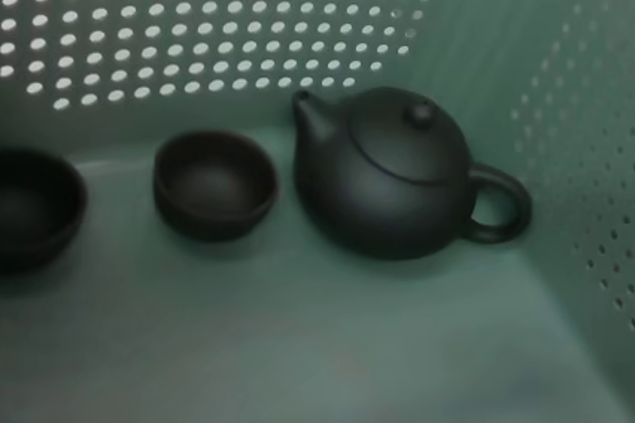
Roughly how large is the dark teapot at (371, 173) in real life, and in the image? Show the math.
Actual span ≈ 8.9 cm
Opposite edges: (295, 175), (499, 171)
Span in the image = √((499 - 295)² + (175 - 171)²) = 204 px
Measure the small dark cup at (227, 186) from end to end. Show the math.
Actual span ≈ 4.7 cm
Opposite edges: (154, 186), (276, 186)
Span in the image = 276 - 154 = 122 px
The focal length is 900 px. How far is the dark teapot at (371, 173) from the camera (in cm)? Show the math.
Distance = focal length · actual span / span in the image = 900 · 8.9 / 204 = 39.3 cm
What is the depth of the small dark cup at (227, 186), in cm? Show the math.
Distance = focal length · actual span / span in the image = 900 · 4.7 / 122 = 34.7 cm
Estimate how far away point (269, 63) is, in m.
0.374
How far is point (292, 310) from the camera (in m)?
0.358
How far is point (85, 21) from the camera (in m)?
0.317
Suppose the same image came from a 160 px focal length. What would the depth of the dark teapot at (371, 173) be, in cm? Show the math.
Distance = focal length · actual span / span in the image = 160 · 8.9 / 204 = 7.0 cm
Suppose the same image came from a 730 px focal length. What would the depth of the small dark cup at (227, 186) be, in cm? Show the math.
Distance = focal length · actual span / span in the image = 730 · 4.7 / 122 = 28.1 cm
